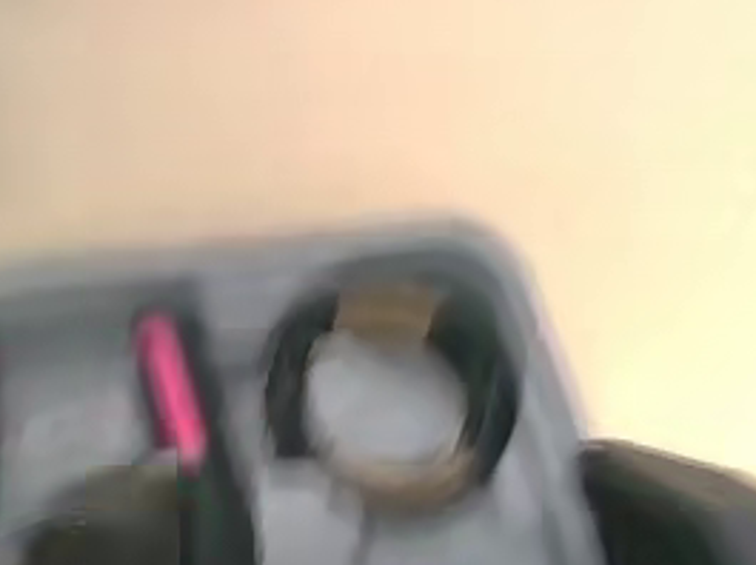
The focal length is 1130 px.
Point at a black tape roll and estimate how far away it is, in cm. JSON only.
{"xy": [386, 315], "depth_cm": 20.4}
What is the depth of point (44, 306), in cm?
20.2
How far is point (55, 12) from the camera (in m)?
0.25
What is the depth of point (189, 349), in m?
0.19
